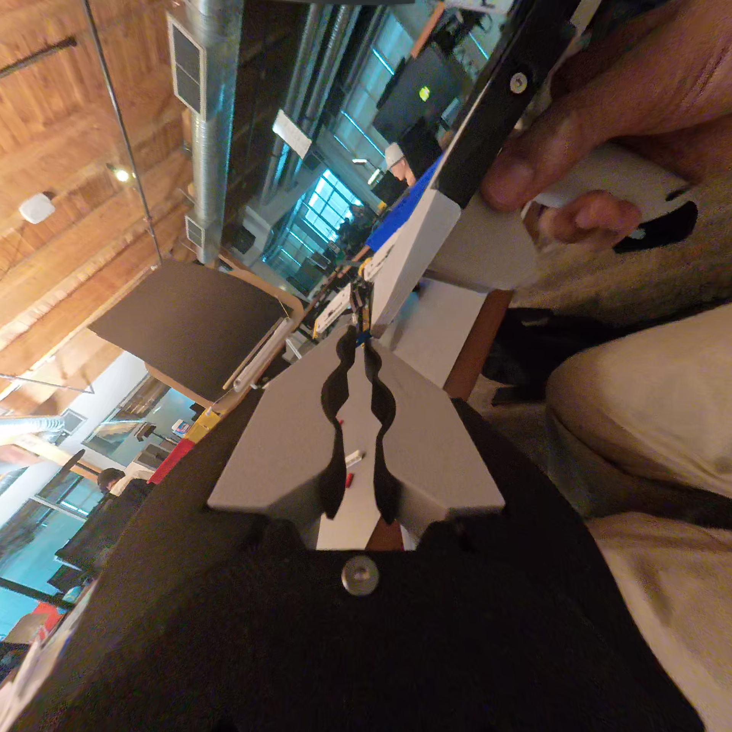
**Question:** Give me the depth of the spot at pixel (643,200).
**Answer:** From the lens, the spot at pixel (643,200) is about 13.9cm away.

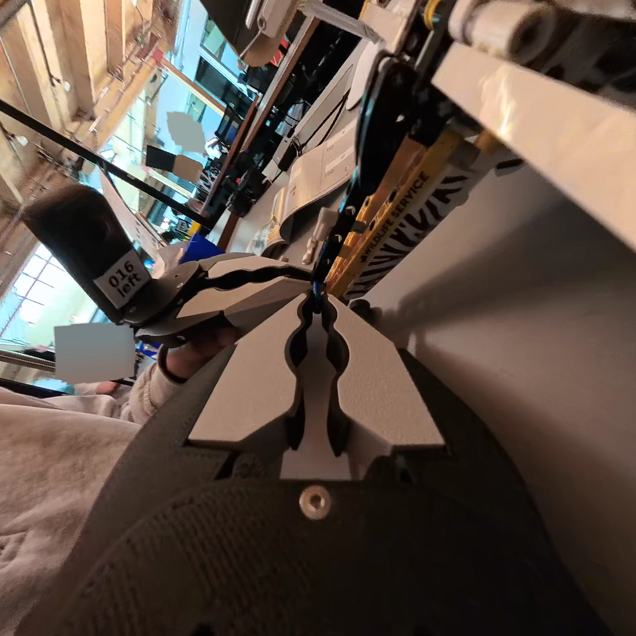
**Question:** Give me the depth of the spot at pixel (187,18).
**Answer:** From the lens, the spot at pixel (187,18) is about 495.3cm away.

